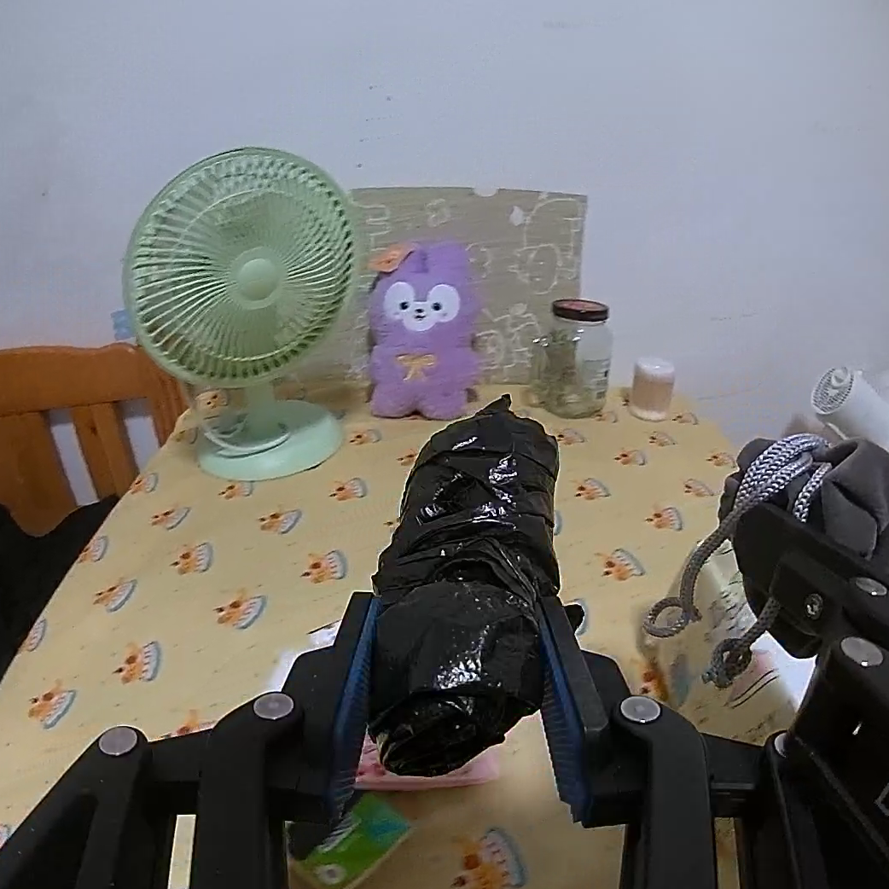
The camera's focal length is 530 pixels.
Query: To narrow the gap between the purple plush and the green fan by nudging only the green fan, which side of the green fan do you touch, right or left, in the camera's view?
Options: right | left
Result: left
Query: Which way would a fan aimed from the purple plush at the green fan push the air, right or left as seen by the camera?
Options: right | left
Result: left
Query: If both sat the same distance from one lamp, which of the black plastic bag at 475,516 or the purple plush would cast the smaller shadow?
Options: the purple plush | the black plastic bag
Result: the black plastic bag
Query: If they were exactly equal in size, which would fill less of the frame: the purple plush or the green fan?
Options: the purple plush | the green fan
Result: the purple plush
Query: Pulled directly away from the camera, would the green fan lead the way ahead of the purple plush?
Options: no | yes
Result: no
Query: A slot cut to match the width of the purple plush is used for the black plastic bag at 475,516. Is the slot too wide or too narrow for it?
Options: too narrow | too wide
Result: too wide
